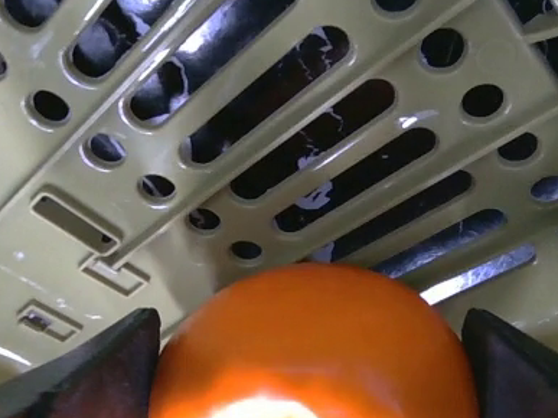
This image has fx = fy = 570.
Can you tell me which is farther away, pixel <59, 42> or pixel <188, 227>? Answer: pixel <188, 227>
Can you tell me which is farther away, pixel <473, 219> or pixel <284, 67>? Answer: pixel <473, 219>
Can you tell me which is farther away, pixel <424, 261> or pixel <348, 84>? Answer: pixel <424, 261>
Distance of pixel <77, 134> from camera < 20 cm? Yes or no? Answer: Yes
